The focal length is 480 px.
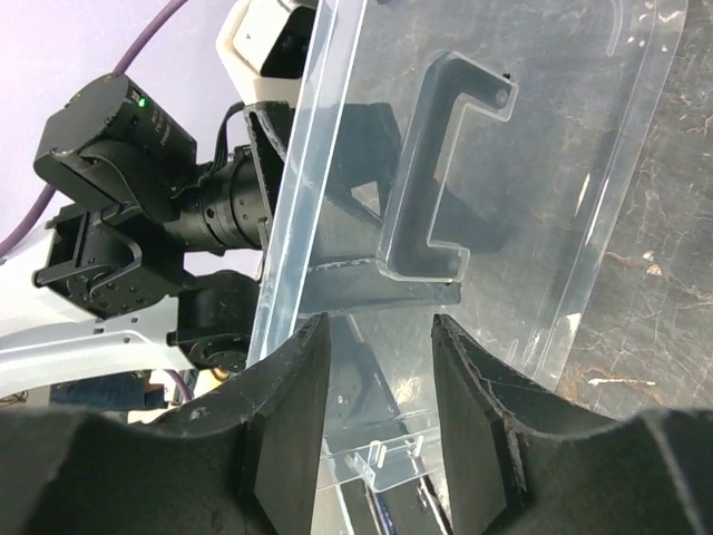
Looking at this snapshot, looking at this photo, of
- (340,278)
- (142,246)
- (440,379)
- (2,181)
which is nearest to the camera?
(440,379)

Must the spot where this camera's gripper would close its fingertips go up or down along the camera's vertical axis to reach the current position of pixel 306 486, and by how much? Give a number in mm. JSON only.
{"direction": "down", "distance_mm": 28}

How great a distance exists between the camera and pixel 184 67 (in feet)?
1.98

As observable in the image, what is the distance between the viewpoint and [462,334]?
119mm

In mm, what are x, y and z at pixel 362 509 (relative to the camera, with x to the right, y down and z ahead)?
(6, 204, 403)

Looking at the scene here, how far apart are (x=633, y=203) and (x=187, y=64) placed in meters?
0.56

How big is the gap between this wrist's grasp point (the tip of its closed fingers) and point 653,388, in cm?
13.5

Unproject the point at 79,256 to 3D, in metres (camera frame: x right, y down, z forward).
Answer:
(-0.183, -0.007, 0.329)

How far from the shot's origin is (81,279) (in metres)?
0.32

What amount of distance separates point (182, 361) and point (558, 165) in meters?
0.34

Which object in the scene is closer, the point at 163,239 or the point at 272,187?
the point at 272,187

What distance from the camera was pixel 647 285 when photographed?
0.680ft

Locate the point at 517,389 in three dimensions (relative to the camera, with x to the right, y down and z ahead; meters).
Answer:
(0.029, 0.022, 0.085)

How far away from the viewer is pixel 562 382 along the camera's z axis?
243mm

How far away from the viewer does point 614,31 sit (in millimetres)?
239

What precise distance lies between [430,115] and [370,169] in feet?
0.09

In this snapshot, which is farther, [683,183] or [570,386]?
[570,386]

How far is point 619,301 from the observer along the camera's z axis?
0.22 m

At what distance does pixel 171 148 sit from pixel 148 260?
8.0 centimetres

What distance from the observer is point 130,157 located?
0.26m

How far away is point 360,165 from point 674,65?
0.16 m

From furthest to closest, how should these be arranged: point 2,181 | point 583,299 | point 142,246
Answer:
point 2,181, point 142,246, point 583,299

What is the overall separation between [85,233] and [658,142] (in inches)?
13.55

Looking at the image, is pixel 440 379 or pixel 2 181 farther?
pixel 2 181

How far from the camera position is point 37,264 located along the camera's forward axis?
0.34 metres

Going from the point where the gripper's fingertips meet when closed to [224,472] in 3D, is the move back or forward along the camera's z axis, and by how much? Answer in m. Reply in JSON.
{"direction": "back", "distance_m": 0.096}

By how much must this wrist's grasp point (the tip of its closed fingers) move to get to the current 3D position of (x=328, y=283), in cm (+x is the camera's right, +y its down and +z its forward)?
(-1.7, -1.2, 1.5)
